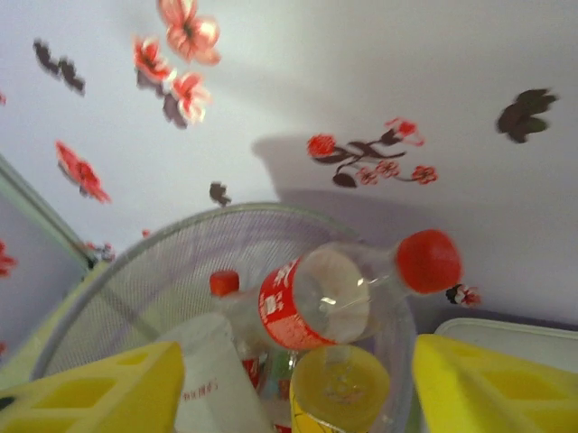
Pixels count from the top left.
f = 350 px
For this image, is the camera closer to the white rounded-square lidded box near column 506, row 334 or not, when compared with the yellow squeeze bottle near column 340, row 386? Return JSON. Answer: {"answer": false}
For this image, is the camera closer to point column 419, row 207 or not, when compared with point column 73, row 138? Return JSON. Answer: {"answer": true}
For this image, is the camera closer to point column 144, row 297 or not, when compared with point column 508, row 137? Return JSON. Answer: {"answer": false}
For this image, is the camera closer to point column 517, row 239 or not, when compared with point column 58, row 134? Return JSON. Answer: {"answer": true}
